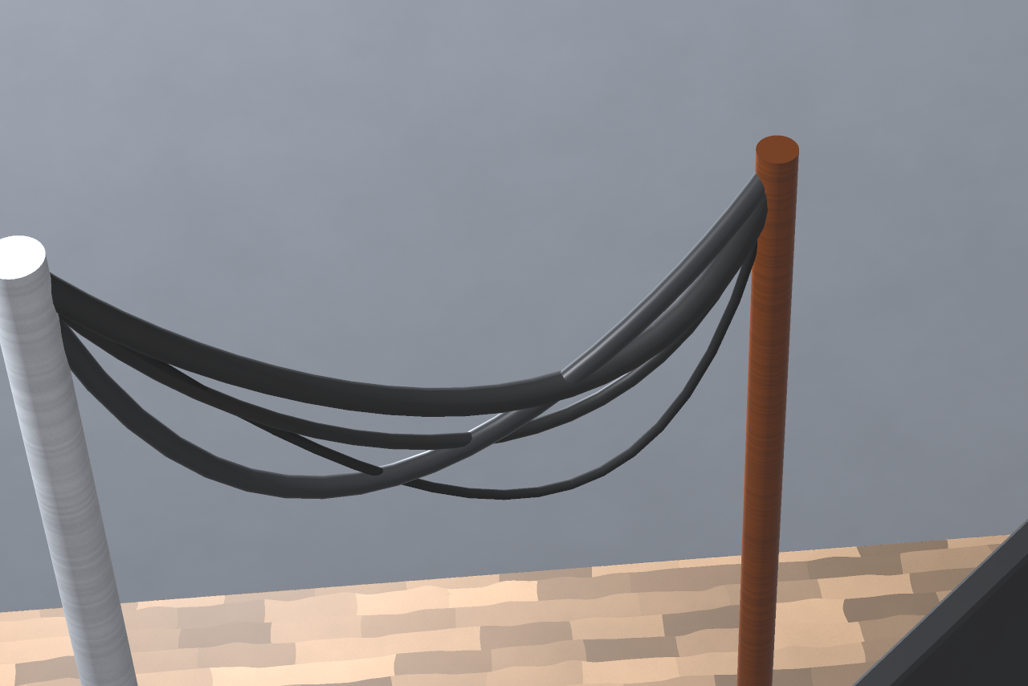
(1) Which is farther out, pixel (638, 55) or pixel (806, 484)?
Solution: pixel (806, 484)
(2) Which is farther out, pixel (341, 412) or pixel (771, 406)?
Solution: pixel (341, 412)
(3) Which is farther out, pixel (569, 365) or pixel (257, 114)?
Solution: pixel (257, 114)
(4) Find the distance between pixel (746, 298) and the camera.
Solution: roughly 158 cm
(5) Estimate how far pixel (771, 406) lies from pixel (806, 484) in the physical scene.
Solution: roughly 82 cm
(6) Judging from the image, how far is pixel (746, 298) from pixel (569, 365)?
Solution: roughly 74 cm
